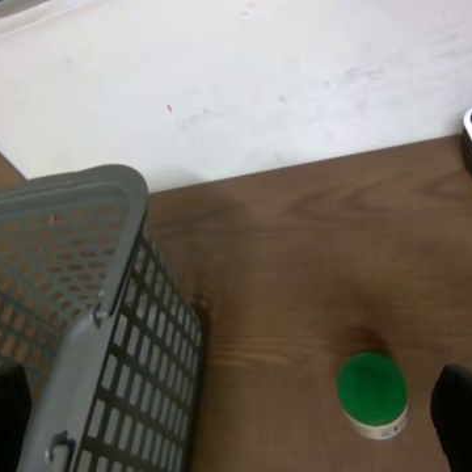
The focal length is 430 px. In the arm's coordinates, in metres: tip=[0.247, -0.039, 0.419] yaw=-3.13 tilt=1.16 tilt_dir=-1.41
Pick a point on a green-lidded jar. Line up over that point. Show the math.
Green-lidded jar: pixel (371, 379)
Where the gripper would land: below the image
Error right in the image: about 0.037 m
Error up in the image: about 0.120 m
Image right, in the arm's axes = (cos(yaw), sin(yaw)) = (cos(-3.13), sin(-3.13)) = (-1.000, -0.012)
Image up, in the arm's axes = (-sin(yaw), cos(yaw)) = (0.012, -1.000)
Move = error right * image right + error up * image up = 0.037 * (-1.000, -0.012) + 0.120 * (0.012, -1.000) = (-0.036, -0.120) m
Goal = tip + move = (0.247, -0.039) + (-0.036, -0.120) = (0.211, -0.159) m
Length of the move = sqrt((-0.036)^2 + (-0.120)^2) = 0.125 m
Lined up before the move (within 0.02 m)? 0.125 >= 0.02, so no
